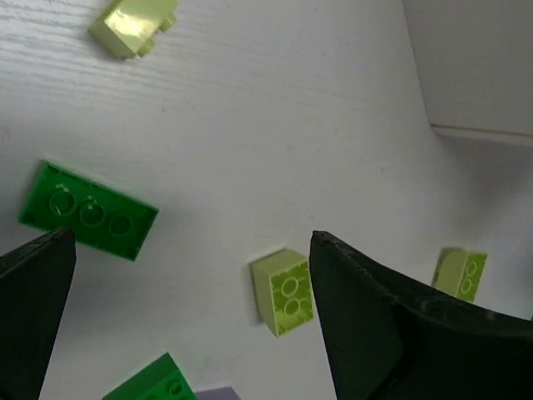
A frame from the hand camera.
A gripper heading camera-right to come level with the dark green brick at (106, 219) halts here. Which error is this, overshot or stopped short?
Overshot.

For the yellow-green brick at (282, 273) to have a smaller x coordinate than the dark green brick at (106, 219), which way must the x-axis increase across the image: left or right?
Left.

